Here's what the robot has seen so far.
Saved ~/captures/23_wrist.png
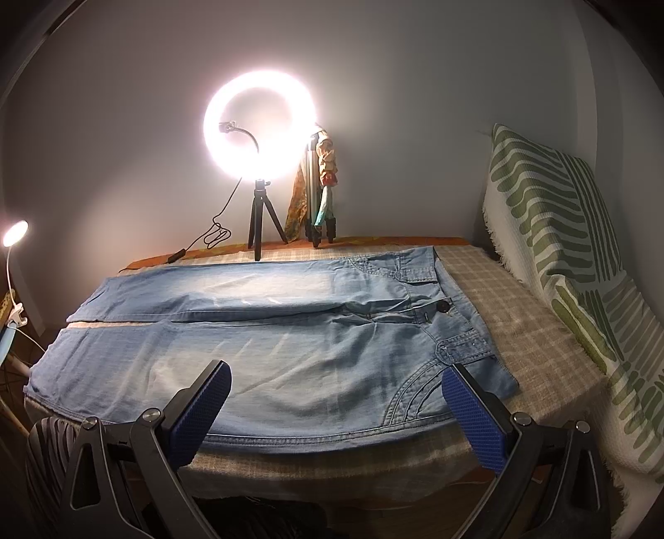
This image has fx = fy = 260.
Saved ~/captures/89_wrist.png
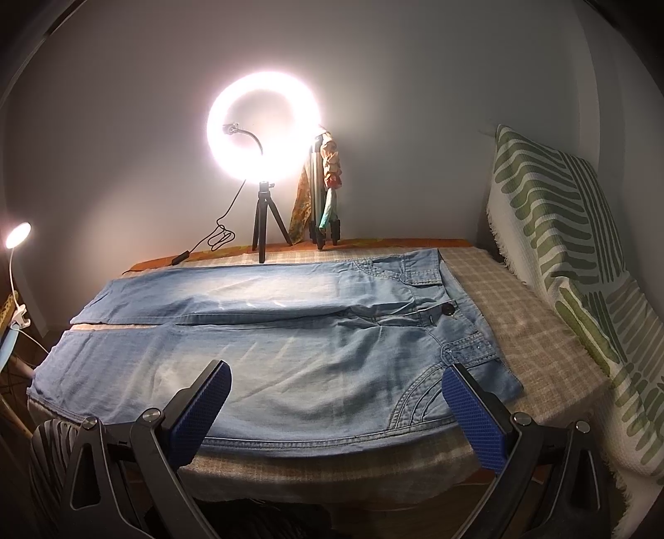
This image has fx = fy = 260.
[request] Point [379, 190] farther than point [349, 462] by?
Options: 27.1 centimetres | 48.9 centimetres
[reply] 48.9 centimetres
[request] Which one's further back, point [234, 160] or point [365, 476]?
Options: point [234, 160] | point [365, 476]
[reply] point [234, 160]
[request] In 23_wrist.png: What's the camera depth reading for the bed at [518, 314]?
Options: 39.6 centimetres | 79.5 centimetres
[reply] 39.6 centimetres
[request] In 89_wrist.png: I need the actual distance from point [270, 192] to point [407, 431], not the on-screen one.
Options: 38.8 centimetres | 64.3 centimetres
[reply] 64.3 centimetres
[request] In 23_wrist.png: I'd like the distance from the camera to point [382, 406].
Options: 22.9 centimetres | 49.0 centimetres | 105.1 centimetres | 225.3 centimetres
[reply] 22.9 centimetres
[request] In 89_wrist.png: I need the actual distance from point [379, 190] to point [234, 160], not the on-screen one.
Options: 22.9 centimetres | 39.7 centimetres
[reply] 39.7 centimetres
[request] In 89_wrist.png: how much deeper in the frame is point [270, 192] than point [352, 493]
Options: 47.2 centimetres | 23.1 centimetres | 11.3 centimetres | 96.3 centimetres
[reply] 47.2 centimetres
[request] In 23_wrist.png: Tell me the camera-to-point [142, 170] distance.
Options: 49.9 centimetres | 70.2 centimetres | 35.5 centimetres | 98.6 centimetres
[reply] 49.9 centimetres
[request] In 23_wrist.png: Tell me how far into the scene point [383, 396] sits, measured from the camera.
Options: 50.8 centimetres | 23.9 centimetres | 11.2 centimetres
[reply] 23.9 centimetres
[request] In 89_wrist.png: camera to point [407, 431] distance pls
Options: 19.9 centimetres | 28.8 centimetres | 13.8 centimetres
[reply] 19.9 centimetres
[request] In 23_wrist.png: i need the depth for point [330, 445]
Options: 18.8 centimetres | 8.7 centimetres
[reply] 18.8 centimetres
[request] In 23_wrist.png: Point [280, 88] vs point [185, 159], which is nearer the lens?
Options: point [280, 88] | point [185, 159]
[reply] point [280, 88]
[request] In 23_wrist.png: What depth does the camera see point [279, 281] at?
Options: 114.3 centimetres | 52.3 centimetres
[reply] 52.3 centimetres
